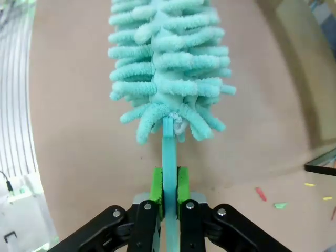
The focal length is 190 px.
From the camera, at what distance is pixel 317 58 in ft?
0.862

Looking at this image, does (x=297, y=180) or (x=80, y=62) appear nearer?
(x=297, y=180)

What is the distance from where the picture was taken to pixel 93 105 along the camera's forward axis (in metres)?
0.270

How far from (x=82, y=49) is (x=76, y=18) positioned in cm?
8.1

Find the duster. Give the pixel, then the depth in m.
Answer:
(168, 63), 0.092 m

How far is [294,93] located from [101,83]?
310mm

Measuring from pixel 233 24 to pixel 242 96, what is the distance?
13.1 centimetres

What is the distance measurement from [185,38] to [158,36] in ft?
0.047

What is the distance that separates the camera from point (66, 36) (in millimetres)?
284

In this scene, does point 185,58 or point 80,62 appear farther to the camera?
point 80,62

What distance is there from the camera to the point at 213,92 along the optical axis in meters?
0.097

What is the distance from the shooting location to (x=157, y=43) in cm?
9.3

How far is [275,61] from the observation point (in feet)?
0.868

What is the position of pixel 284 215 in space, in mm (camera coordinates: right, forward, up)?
(186, 241, -136)

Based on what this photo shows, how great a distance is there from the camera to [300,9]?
0.275 metres

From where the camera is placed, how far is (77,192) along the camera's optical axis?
26.1 centimetres

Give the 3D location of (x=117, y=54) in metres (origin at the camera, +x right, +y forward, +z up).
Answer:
(-0.031, 0.107, 0.046)

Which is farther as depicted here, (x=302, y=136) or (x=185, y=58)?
(x=302, y=136)
